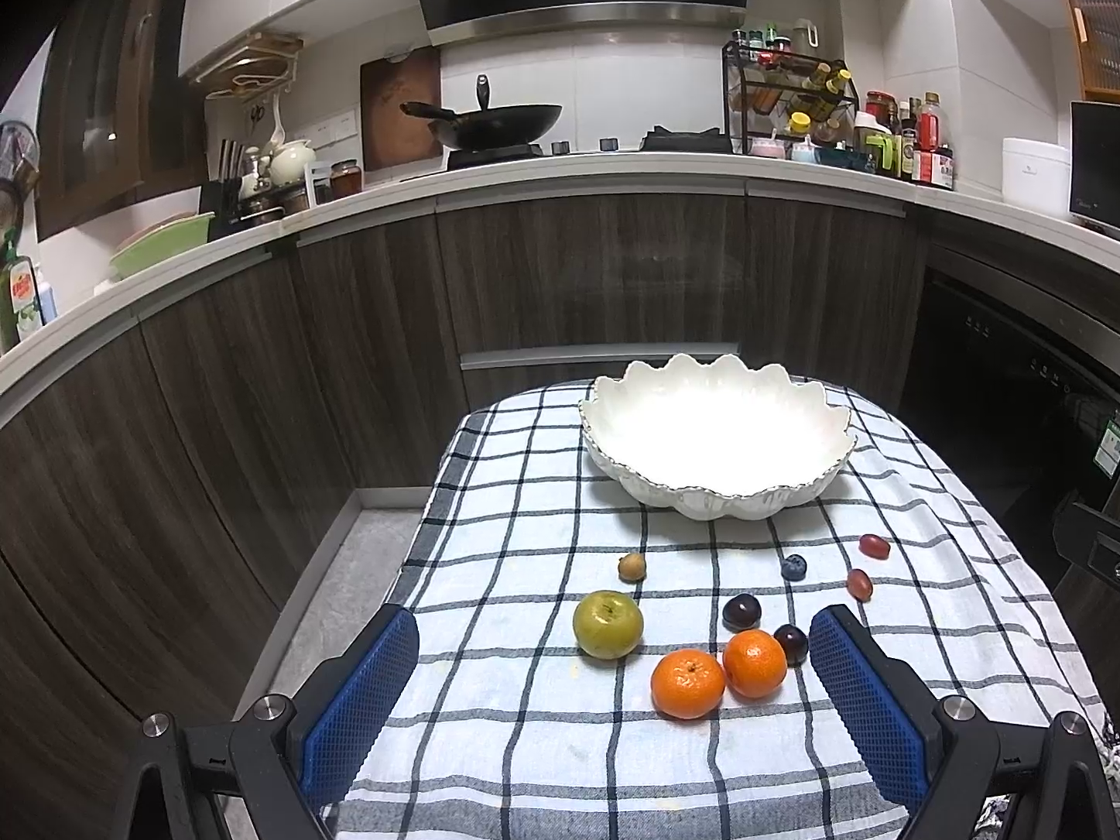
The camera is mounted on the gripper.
To tow the blueberry near (x=793, y=566) toward the nearer side edge of the picture, do you pull it right?
Answer:
yes
In a photo editor, should I drag the wok near (x=484, y=128) right or left to bring it horizontally closer to the blueberry near (x=793, y=566)?
Answer:
right
